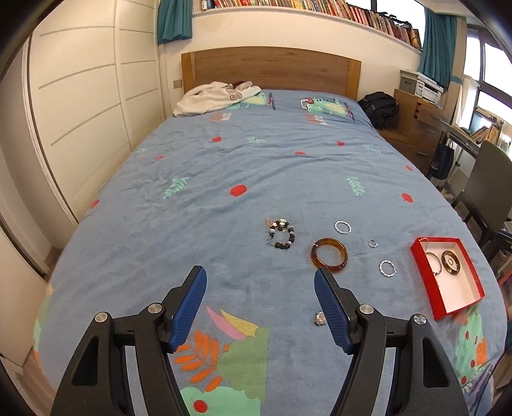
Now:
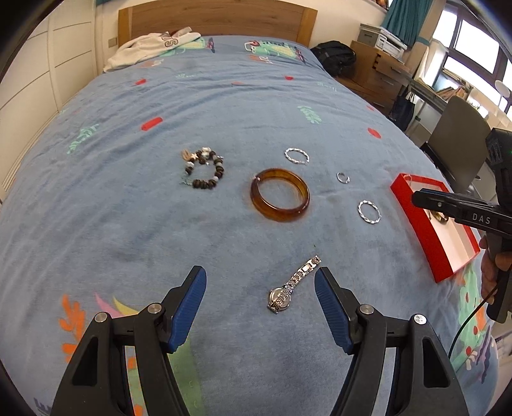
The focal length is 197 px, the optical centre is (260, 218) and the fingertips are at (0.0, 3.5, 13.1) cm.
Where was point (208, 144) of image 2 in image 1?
[283, 216]
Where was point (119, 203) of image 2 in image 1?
[224, 251]
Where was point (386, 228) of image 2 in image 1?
[398, 279]
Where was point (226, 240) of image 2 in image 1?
[295, 282]
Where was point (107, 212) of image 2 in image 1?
[216, 256]
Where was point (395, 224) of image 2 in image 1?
[405, 277]
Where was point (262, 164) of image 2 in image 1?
[319, 234]
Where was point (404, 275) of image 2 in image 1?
[406, 312]
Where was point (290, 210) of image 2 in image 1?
[334, 266]
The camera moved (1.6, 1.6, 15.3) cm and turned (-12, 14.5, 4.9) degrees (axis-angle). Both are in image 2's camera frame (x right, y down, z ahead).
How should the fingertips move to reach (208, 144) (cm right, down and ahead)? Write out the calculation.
Match in image 1: (283, 216)
Lens distortion: too large to triangulate
Depth by eye ≈ 28.4 cm
Right of the camera ≈ -8.1 cm
Down from the camera ≈ -11.4 cm
From the fingertips = (right, down, depth) − fingertips = (-8.1, -11.4, 28.4) − (0.0, 3.5, 13.1) = (-8.1, -14.9, 15.3) cm
If I closed now, would that point be between the fingertips? no
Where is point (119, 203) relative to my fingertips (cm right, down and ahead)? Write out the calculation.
Match in image 1: (224, 251)
Lens distortion: too large to triangulate
Depth by eye ≈ 20.1 cm
Right of the camera ≈ -17.7 cm
Down from the camera ≈ -1.9 cm
From the fingertips = (right, down, depth) − fingertips = (-17.7, -1.9, 20.1) − (0.0, 3.5, 13.1) = (-17.7, -5.4, 7.0) cm
If I closed now, would that point be between the fingertips? no
